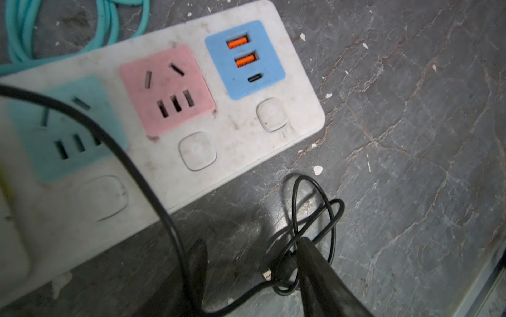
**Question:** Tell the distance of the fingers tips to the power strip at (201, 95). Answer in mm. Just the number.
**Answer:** 80

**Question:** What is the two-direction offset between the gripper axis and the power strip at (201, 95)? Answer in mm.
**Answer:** left 24 / up 71

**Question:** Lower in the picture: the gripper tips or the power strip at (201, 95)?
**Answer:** the gripper tips

